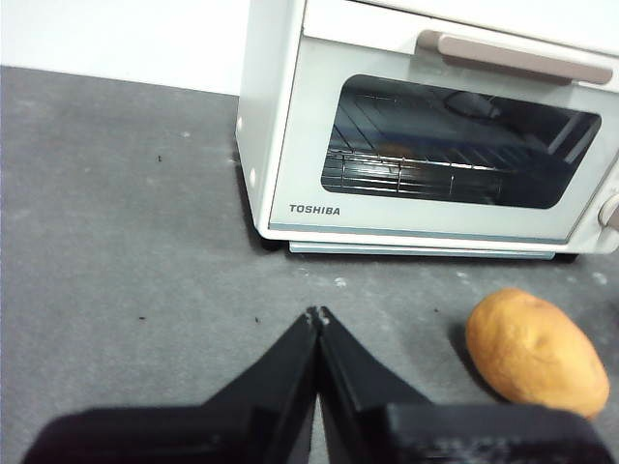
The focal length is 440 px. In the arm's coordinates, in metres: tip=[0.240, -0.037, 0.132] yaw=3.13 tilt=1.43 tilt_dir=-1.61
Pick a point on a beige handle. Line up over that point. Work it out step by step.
Beige handle: pixel (450, 45)
Going straight down, the gripper lands: below the image
Offset right in the image ≈ 0.062 m
Offset up in the image ≈ 0.184 m
Image right, in the arm's axes = (cos(yaw), sin(yaw)) = (cos(3.13), sin(3.13)) = (-1.000, 0.012)
Image up, in the arm's axes = (-sin(yaw), cos(yaw)) = (-0.012, -1.000)
Move = offset right × image right + offset up × image up = 0.062 × (-1.000, 0.012) + 0.184 × (-0.012, -1.000) = (-0.064, -0.183) m
Goal = tip + move = (0.240, -0.037) + (-0.064, -0.183) = (0.176, -0.220) m
Length of the move = √((-0.064)² + (-0.183)²) = 0.194 m
Already lined up (within 0.02 m)? 0.194 ≥ 0.02, so no
